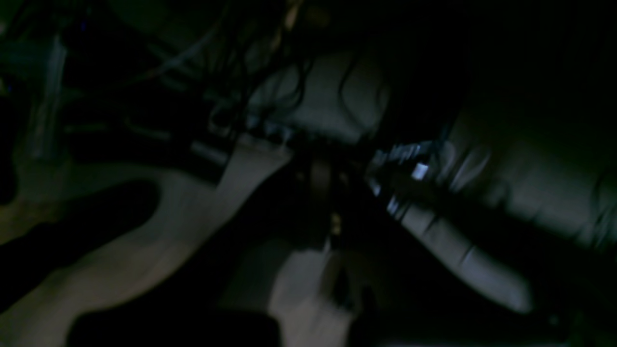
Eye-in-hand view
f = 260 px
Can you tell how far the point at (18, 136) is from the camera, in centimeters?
59.4 cm

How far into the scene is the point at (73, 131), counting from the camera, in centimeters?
60.2 cm

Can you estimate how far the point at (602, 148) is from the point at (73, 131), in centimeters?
137.3 cm

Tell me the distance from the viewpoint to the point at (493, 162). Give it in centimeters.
70.5 cm

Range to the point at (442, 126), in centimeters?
65.8 cm

